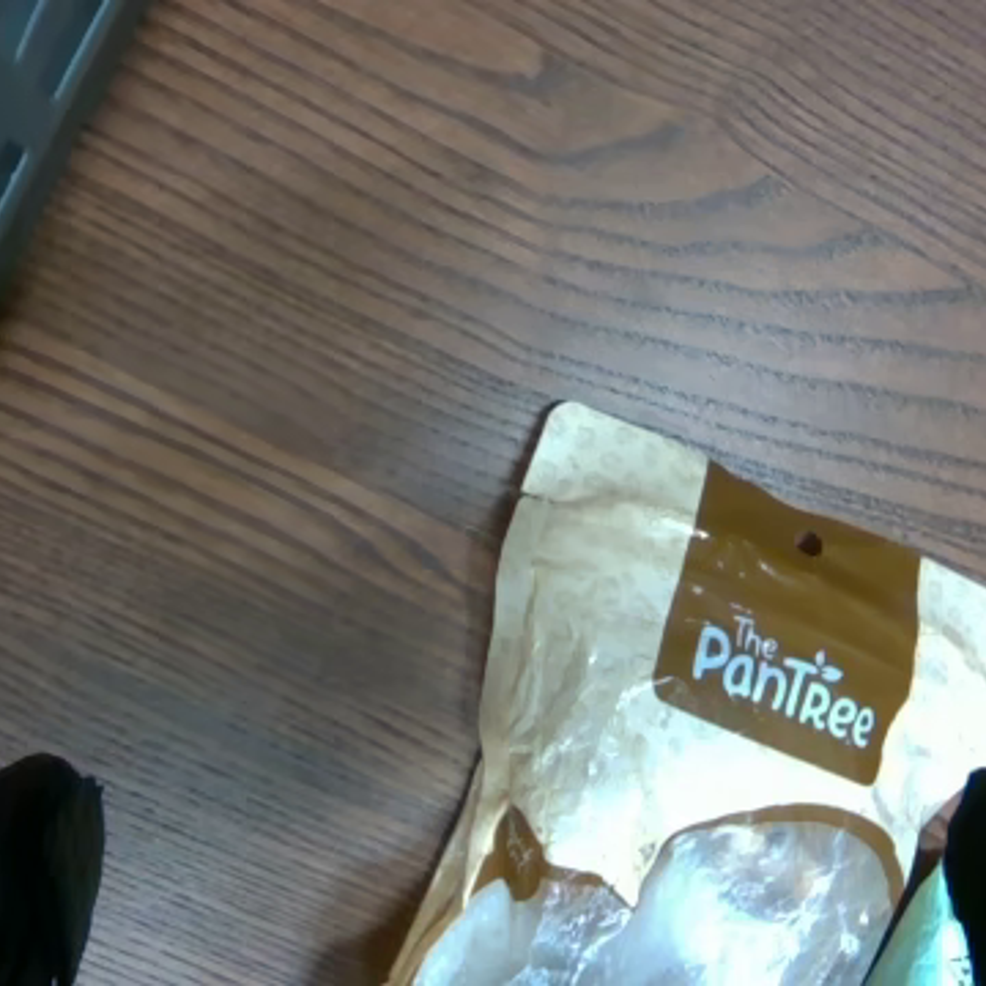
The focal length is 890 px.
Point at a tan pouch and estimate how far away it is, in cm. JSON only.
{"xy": [757, 675], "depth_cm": 21.6}
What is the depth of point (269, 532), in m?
0.232
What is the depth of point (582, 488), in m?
0.225
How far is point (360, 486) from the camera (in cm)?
23.3
